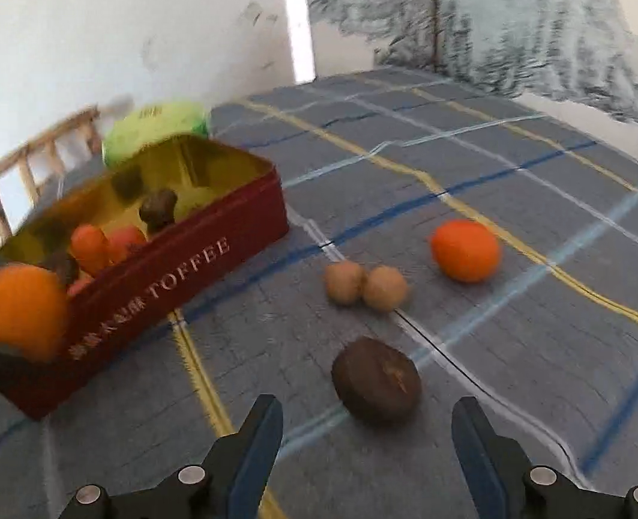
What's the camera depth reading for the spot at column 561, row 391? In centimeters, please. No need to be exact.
14
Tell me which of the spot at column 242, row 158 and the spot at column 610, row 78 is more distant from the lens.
spot at column 610, row 78
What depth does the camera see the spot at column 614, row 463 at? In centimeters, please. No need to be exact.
11
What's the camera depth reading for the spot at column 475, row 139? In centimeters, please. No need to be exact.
38
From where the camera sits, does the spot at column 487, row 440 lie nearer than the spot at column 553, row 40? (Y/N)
Y
